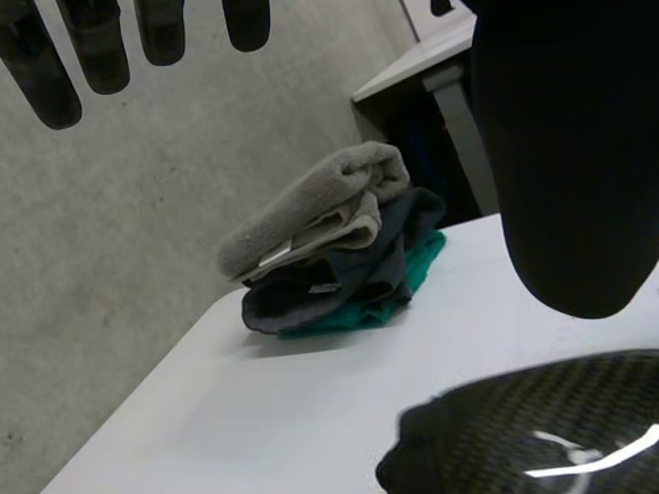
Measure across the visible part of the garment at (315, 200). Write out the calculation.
Real size ≈ 23.7 cm
Edges: (217, 252), (399, 156)
Apparent size = √((399 − 217)² + (252 − 156)²) = 206 px
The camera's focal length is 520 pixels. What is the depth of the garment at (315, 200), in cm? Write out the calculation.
Depth = focal length × real size ÷ apparent size = 520 × 23.7 ÷ 206 = 59.8 cm
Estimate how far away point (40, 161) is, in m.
0.747
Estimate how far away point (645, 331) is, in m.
0.377
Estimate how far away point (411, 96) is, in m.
1.854
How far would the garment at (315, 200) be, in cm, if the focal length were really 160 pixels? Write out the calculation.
Depth = focal length × real size ÷ apparent size = 160 × 23.7 ÷ 206 = 18.4 cm
